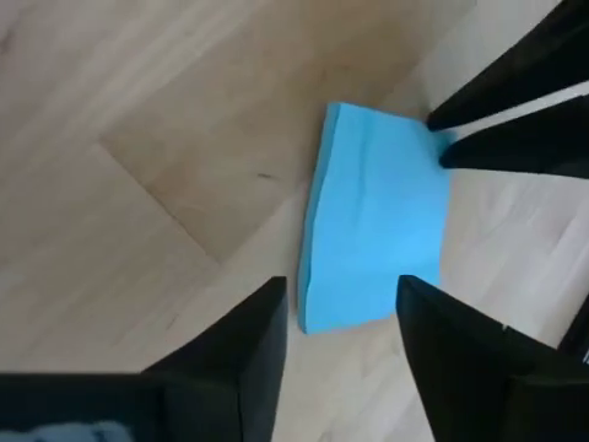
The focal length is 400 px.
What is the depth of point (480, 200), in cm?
19.7
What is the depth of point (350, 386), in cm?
16.7
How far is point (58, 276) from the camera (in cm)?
8.9
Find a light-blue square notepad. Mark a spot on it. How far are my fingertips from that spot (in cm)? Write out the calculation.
Where the fingertips would meet: pixel (341, 290), depth ≈ 10.9 cm
Light-blue square notepad: pixel (379, 190), depth ≈ 14.4 cm
Forward = object depth − fingertip depth = 14.4 − 10.9 = 3.5 cm
Right of the fingertips ≈ 1.7 cm
Down from the fingertips ≈ -3.0 cm
Total distance = √(forward² + right² + down²) = √(3.5² + 1.7² + (-3.0)²) = 4.9 cm
